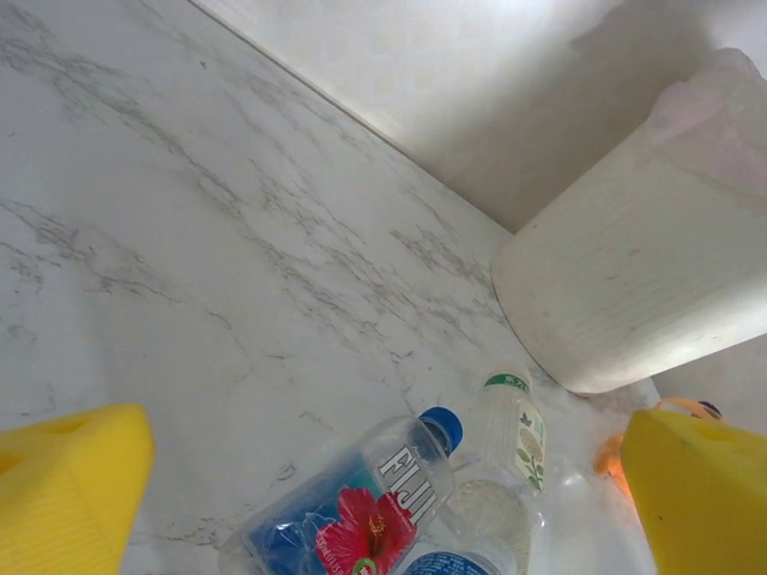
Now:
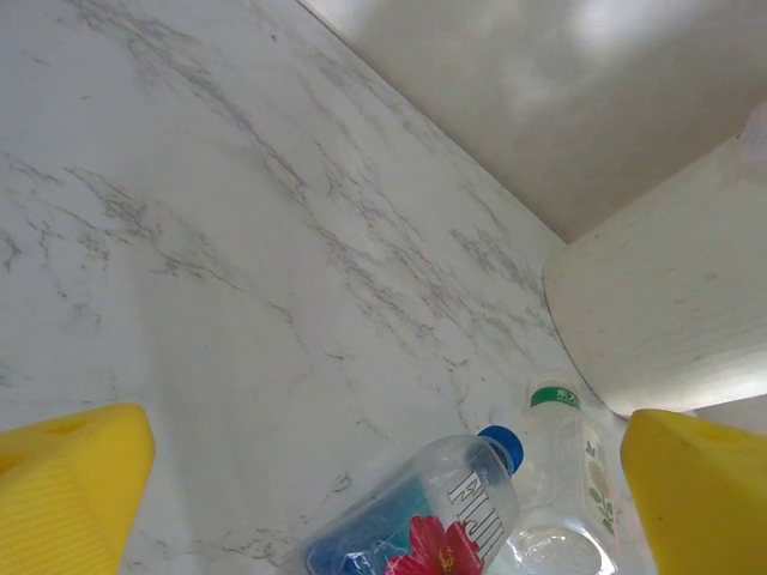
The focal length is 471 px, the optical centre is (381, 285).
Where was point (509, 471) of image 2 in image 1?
[446, 445]
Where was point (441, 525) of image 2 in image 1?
[372, 496]
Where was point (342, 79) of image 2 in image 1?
[275, 98]
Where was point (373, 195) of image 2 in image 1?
[310, 205]
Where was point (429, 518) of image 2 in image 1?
[359, 490]
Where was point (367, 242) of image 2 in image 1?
[305, 249]
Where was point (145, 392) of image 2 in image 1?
[84, 401]
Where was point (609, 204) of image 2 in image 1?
[549, 194]
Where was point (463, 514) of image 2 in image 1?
[394, 485]
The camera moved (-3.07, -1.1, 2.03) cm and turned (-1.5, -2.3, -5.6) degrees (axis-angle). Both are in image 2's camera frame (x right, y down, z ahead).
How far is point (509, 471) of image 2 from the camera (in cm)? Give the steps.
In image 1: (446, 445)
Lens distortion: small
Corrected for the turn = (446, 445) rotated by (1.5, 2.3, 5.6) degrees = (449, 439)
Parallax in x = 449 - 509 = -60 px
Pixels from centre = 449 - 381 = 68 px
Depth = (focal length · move right - pixels from centre · move ahead) / parallax = (471 · (-3.07) - 68 · 2.03) / (-60) = (-1445.97 - 138.04) / (-60) = -1584.01 / (-60) = 26.4 cm
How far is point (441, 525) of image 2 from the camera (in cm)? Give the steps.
In image 1: (372, 496)
Lens distortion: small
Corrected for the turn = (372, 496) rotated by (1.5, 2.3, 5.6) degrees = (371, 480)
Parallax in x = 371 - 441 = -70 px
Pixels from centre = 371 - 381 = -10 px
Depth = (focal length · move right - pixels from centre · move ahead) / parallax = (471 · (-3.07) - (-10) · 2.03) / (-70) = (-1445.97 - (-20.3)) / (-70) = -1425.67 / (-70) = 20.4 cm
